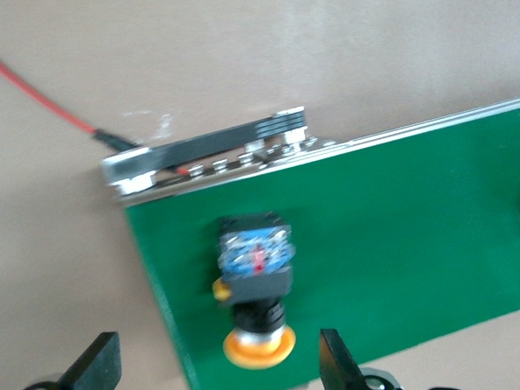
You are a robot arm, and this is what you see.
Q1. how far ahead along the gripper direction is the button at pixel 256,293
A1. 1.7cm

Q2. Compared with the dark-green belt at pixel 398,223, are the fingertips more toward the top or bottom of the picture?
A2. bottom

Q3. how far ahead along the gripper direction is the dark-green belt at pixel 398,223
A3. 5.0cm

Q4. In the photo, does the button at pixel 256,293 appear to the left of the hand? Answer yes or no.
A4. no

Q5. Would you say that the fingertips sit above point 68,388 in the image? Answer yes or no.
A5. yes

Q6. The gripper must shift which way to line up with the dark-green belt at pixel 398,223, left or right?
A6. right

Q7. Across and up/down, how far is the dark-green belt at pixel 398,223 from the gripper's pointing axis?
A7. right: 10.6cm and up: 5.0cm

